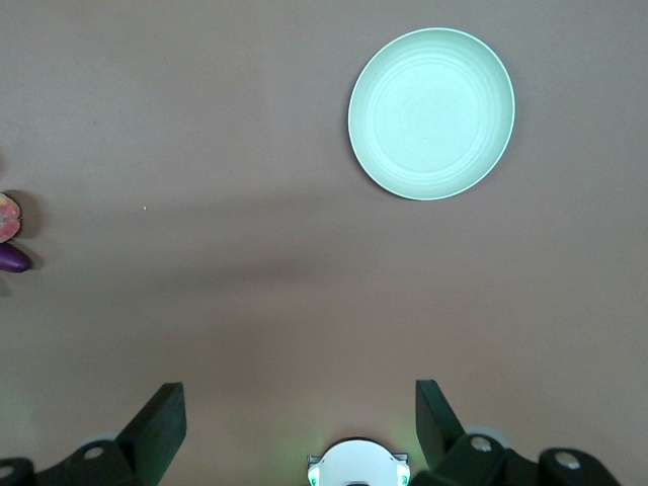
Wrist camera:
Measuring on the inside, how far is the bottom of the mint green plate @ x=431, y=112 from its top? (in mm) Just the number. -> 13
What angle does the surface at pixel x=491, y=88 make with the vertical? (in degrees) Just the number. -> 76
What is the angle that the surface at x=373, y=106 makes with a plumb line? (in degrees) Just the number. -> 77
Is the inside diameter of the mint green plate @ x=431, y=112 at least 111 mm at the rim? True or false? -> True
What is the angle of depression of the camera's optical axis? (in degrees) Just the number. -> 74
